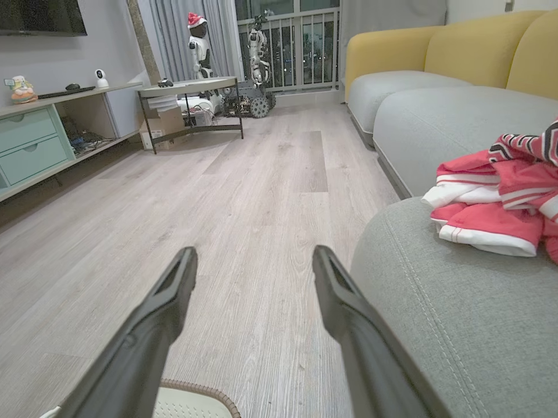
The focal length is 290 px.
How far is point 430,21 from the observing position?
2979 mm

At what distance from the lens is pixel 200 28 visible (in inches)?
117.69

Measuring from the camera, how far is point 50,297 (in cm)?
86.5

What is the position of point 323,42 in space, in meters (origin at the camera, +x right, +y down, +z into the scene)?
(0.553, -2.087, 3.692)

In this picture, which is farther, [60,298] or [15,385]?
[60,298]

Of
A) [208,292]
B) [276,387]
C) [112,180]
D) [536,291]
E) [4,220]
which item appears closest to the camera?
[536,291]

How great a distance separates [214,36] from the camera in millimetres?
3428

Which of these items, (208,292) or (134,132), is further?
(134,132)

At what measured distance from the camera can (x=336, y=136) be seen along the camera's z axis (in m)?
2.279

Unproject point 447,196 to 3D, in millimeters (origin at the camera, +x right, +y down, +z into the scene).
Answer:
(222, -16, 404)

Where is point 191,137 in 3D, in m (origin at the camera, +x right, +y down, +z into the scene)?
(-0.833, -0.676, 2.703)

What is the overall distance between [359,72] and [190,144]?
5.514 feet

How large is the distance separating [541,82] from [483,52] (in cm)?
49.9

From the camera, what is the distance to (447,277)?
343mm

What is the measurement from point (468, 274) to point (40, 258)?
136.6 cm

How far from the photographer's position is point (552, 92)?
123.6 centimetres

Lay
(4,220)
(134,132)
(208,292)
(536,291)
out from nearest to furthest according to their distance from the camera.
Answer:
1. (536,291)
2. (208,292)
3. (4,220)
4. (134,132)

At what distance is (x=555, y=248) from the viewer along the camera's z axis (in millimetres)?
304

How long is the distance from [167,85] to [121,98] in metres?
0.444

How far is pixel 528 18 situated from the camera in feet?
4.799

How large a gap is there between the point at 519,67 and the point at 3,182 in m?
2.538

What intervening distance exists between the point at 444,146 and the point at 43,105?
6.113 ft

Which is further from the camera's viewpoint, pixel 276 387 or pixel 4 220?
pixel 4 220
